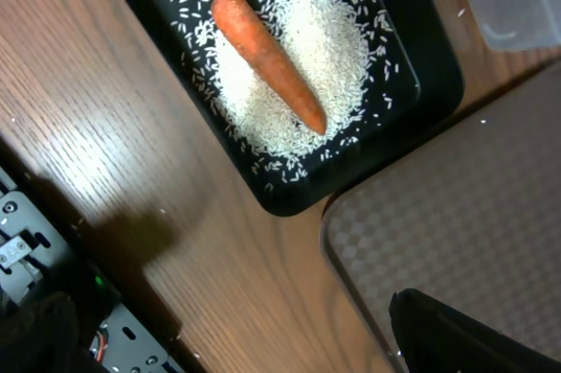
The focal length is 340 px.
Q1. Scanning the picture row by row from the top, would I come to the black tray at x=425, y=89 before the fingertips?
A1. yes

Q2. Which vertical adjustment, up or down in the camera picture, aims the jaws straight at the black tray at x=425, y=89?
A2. up

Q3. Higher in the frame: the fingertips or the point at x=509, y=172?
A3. the point at x=509, y=172

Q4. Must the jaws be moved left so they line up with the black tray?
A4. no

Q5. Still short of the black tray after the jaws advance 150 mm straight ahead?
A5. yes

